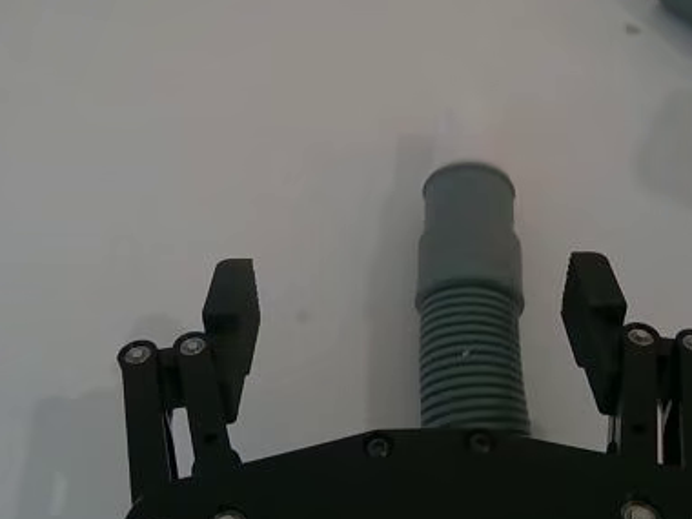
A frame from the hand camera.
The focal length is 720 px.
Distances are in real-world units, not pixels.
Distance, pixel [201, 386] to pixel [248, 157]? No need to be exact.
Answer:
11 centimetres
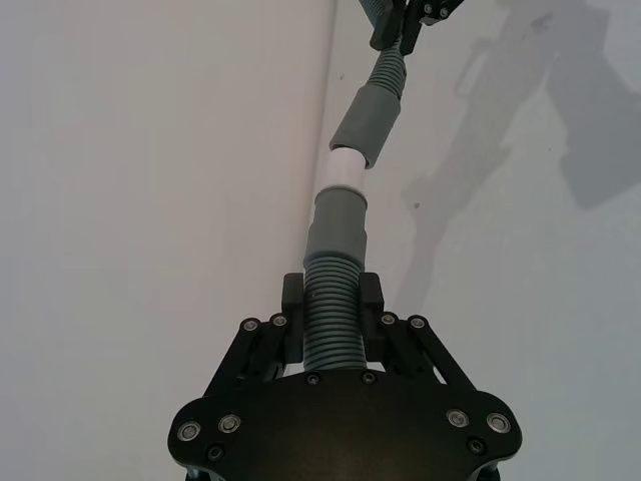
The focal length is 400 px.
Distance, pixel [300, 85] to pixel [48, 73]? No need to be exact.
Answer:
33 centimetres
